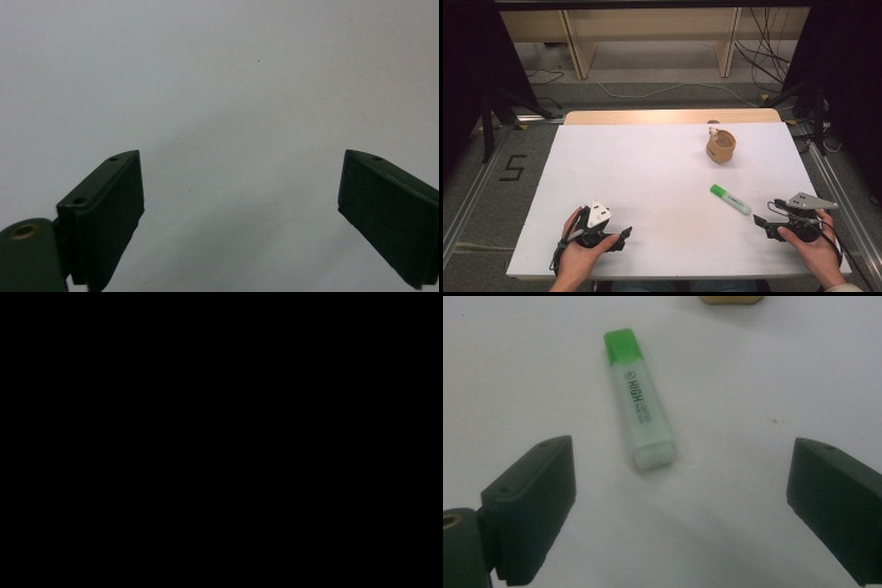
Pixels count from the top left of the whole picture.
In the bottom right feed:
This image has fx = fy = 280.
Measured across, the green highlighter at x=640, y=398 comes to 24 millimeters.
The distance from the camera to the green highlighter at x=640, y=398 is 174 millimeters.
